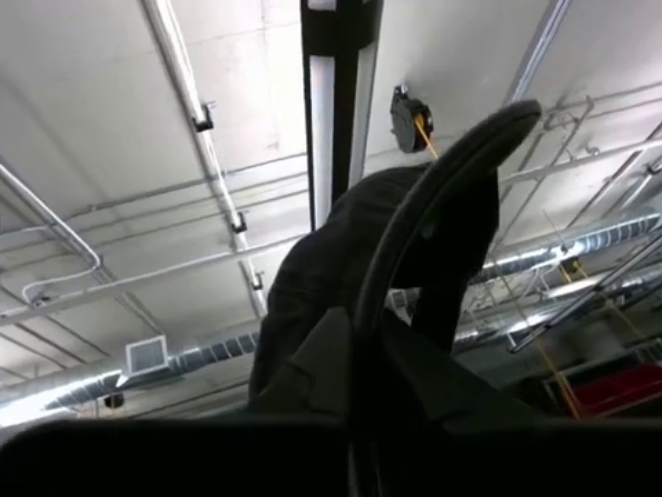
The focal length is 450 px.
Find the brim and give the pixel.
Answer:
[446,169]

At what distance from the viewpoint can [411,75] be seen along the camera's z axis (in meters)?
1.982

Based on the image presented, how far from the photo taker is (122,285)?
2622mm

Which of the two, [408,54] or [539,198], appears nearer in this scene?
[408,54]

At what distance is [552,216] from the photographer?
11.826ft

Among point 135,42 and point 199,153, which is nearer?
point 135,42

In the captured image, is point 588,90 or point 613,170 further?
point 613,170

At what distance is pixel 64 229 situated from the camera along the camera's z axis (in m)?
2.163

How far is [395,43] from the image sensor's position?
1.806 m

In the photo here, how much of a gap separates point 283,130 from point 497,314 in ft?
10.613

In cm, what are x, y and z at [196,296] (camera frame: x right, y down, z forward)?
(-96.2, 33.9, 312.1)

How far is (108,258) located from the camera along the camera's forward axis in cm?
246.8

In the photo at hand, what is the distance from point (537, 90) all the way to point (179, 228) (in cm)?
204.6

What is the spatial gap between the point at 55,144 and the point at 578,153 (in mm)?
3005

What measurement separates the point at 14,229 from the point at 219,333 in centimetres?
181.2

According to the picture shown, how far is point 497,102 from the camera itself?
2324 millimetres

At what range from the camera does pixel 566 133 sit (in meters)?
2.748

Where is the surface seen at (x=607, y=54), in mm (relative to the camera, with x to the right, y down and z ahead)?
(1379, -969, 2259)
